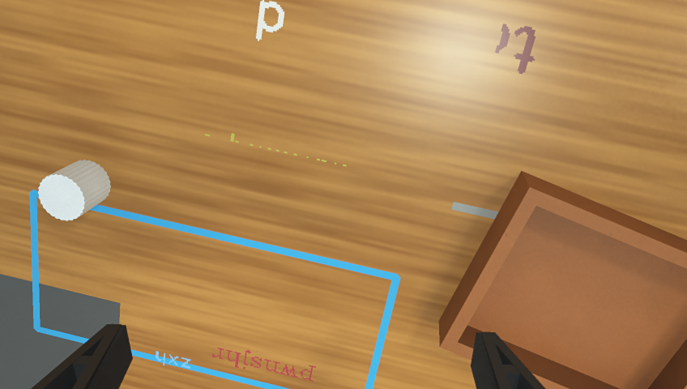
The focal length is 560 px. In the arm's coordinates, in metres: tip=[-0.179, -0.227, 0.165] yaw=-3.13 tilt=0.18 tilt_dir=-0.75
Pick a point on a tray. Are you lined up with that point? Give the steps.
Tray: pixel (576, 293)
Going straight down, the gripper lands at: (339, 235)
Offset right in the picture ~ 0.091 m
Offset up in the picture ~ -0.015 m
Picture right, in the arm's axes = (cos(yaw), sin(yaw)) = (cos(-3.13), sin(-3.13)) = (-1.000, -0.012)
Picture up, in the arm's axes = (-sin(yaw), cos(yaw)) = (0.012, -1.000)
Move = offset right * picture right + offset up * picture up = 0.091 * (-1.000, -0.012) + (-0.015) * (0.012, -1.000) = (-0.091, 0.014) m
Goal = tip + move = (-0.179, -0.227) + (-0.091, 0.014) = (-0.270, -0.213) m
Length of the move = sqrt((-0.091)**2 + 0.014**2) = 0.092 m
Lined up (within 0.02 m)? 0.092 >= 0.02, so no
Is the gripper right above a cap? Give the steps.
Cap: pixel (74, 190)
Going straight down, the gripper lands at: (339, 235)
Offset right in the picture ~ -0.098 m
Offset up in the picture ~ 0.019 m
Picture right, in the arm's axes = (cos(yaw), sin(yaw)) = (cos(-3.13), sin(-3.13)) = (-1.000, -0.012)
Picture up, in the arm's axes = (-sin(yaw), cos(yaw)) = (0.012, -1.000)
Move = offset right * picture right + offset up * picture up = -0.098 * (-1.000, -0.012) + 0.019 * (0.012, -1.000) = (0.098, -0.018) m
Goal = tip + move = (-0.179, -0.227) + (0.098, -0.018) = (-0.081, -0.245) m
Length of the move = sqrt(0.098**2 + (-0.018)**2) = 0.100 m
Lined up (within 0.02 m)? 0.100 >= 0.02, so no
